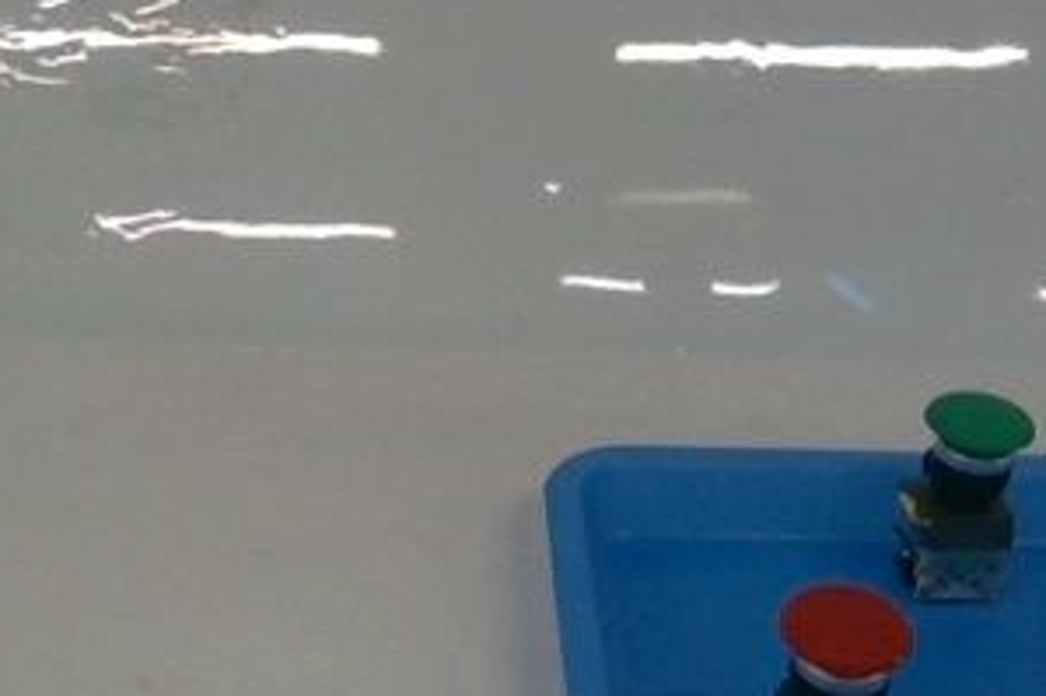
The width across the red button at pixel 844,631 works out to 3.8 centimeters.
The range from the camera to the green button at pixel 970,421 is 50.9 centimeters.
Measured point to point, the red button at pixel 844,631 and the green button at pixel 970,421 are 14.2 centimeters apart.
